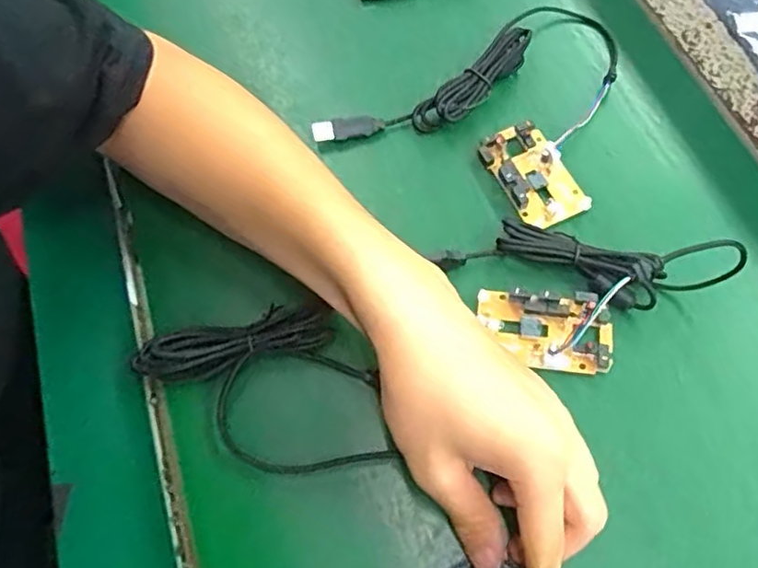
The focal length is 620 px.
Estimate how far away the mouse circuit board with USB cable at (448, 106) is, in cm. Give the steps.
Opposite edges: (311, 124), (587, 124)
Real size ≈ 19.4 cm
Size in pixels = 587 - 311 = 276 px
Depth = focal length * real size / size in pixels = 620 * 19.4 / 276 = 43.6 cm
